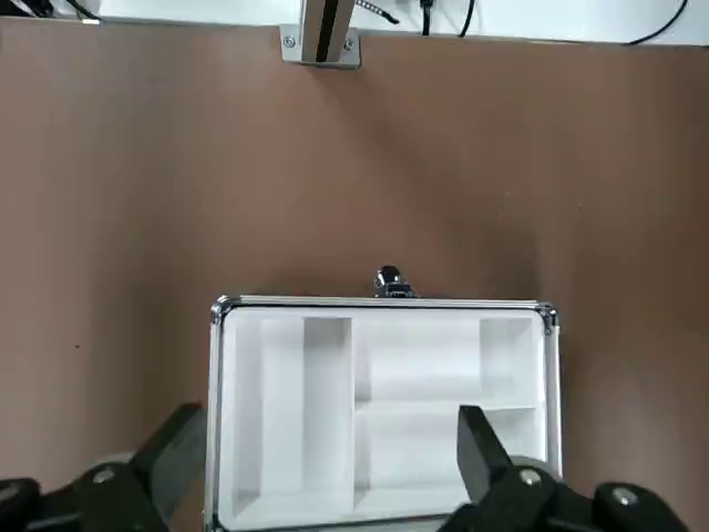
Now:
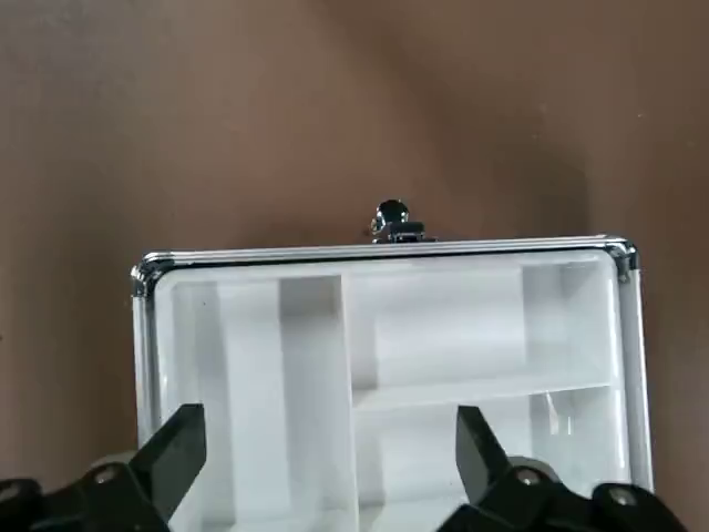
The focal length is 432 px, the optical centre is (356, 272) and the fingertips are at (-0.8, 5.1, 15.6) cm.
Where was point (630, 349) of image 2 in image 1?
[551, 382]
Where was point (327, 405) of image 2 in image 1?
[334, 410]
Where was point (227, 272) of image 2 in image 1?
[276, 310]
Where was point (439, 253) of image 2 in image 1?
[422, 306]
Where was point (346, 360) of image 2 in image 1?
[351, 378]
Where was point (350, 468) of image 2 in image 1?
[350, 459]
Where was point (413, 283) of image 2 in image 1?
[402, 325]
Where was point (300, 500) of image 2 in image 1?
[310, 482]
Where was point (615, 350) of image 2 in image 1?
[541, 383]
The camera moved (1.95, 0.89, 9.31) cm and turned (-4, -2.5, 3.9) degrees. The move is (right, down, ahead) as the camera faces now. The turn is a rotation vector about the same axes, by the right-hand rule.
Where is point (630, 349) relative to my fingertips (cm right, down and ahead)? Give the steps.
Same point in image 1: (551, 382)
Lens distortion: small
Corrected for the turn = (551, 382) rotated by (4, 2.5, -3.9) degrees = (577, 338)
Disparity in x = 577 - 630 = -53 px
Pixels from centre = 577 - 356 = 221 px
Depth = (focal length * move right - pixels from centre * move ahead) / disparity = (432 * 1.95 - 221 * 9.31) / (-53) = (842.4 - 2057.51) / (-53) = -1215.11 / (-53) = 22.9 cm
Right of the camera ~ 14.7 cm
Down from the camera ~ 4.2 cm
From the fingertips = (right, down, depth) - fingertips = (14.7, 4.2, 22.9) - (-0.8, 5.1, 15.6) = (15.5, -0.9, 7.3) cm
If I closed now, would that point be between the fingertips? no
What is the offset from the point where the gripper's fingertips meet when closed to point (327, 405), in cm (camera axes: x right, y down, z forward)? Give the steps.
Same point in image 1: (334, 410)
Lens distortion: small
Corrected for the turn = (334, 410) rotated by (4, 2.5, -3.9) degrees = (361, 378)
Disparity in x = 361 - 327 = 34 px
Pixels from centre = 361 - 356 = 5 px
Depth = (focal length * move right - pixels from centre * move ahead) / disparity = (432 * 1.95 - 5 * 9.31) / 34 = (842.4 - 46.55) / 34 = 795.85 / 34 = 23.4 cm
Right of the camera = (x - centre x) * depth / focal length = (327 - 356) * 23.4 / 432 = -1.6 cm
Down from the camera = (y - centre y) * depth / focal length = (405 - 272) * 23.4 / 432 = 7.2 cm
From the fingertips = (right, down, depth) - fingertips = (-1.6, 7.2, 23.4) - (-0.8, 5.1, 15.6) = (-0.8, 2.1, 7.8) cm
If I closed now, would that point be between the fingertips? no
